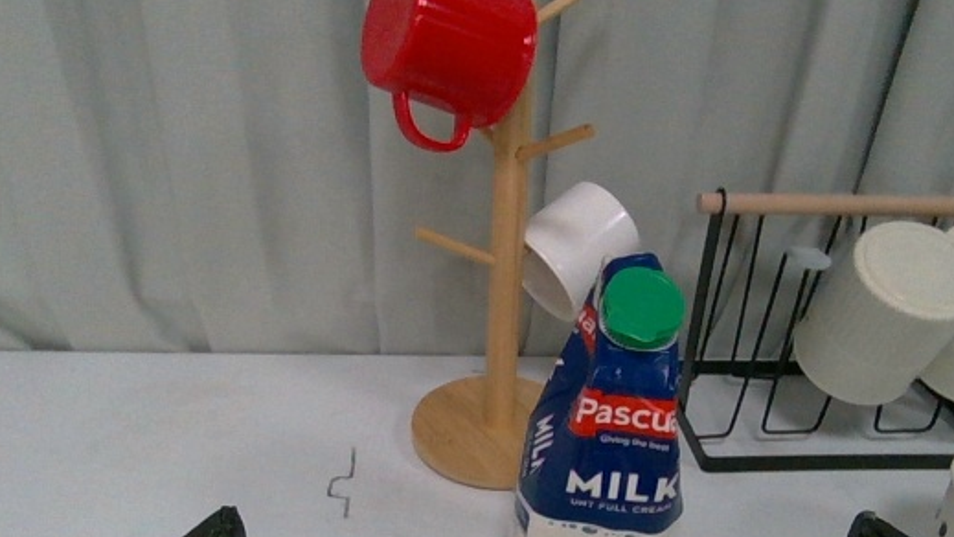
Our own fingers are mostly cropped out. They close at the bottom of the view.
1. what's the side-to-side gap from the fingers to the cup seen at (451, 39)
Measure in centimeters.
1.5 cm left
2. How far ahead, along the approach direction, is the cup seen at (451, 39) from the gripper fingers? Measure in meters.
~0.313 m
